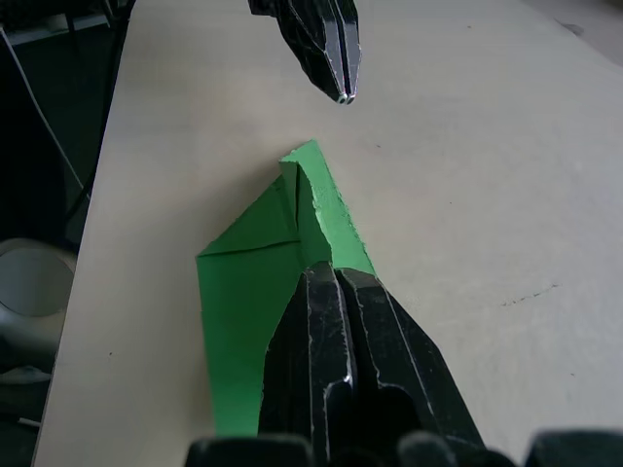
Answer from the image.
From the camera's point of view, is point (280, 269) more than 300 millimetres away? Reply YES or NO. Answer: NO
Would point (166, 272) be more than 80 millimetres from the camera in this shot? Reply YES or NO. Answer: YES
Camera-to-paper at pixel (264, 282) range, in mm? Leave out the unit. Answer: 148
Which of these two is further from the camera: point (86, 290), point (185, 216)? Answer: point (185, 216)
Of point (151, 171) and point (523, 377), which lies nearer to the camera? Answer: point (523, 377)
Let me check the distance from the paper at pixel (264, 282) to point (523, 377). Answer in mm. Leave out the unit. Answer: 100
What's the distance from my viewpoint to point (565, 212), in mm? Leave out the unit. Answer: 190
